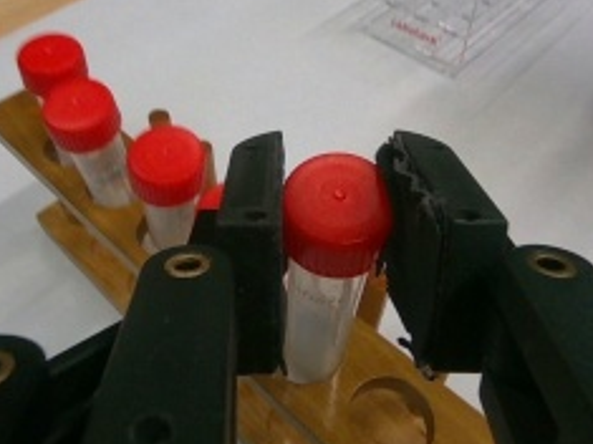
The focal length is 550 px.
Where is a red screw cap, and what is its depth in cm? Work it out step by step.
Position in the image: (165, 157)
Edge pixels: (165, 127), (165, 205)
Apparent size = 205 - 127 = 78 px
Actual size ≈ 2.1 cm
Distance from the camera = focal length · actual size / apparent size = 550 · 2.1 / 78 = 14.8 cm
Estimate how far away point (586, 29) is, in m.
0.41
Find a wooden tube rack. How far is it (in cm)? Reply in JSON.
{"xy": [377, 414], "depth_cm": 14.6}
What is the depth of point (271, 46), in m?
0.40
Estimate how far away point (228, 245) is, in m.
0.08
